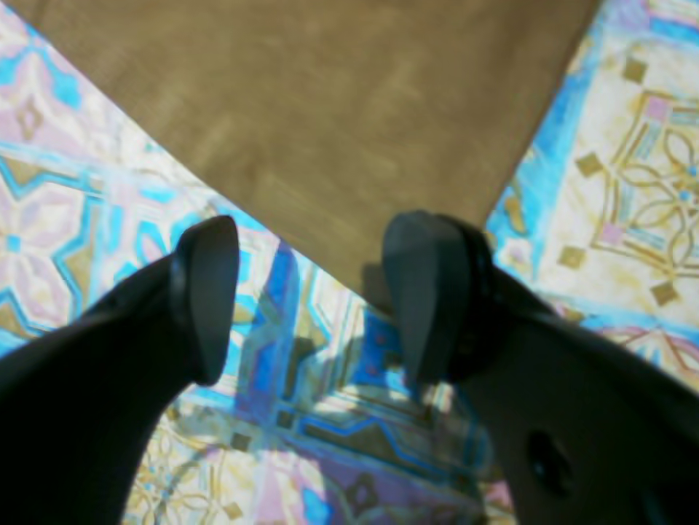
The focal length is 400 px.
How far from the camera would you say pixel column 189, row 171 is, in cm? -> 16.5 cm.
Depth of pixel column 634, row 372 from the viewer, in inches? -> 2.3 in.
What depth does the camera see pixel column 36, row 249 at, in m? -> 0.175 m.
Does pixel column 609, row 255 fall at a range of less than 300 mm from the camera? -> Yes.
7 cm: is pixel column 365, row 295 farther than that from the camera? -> Yes.
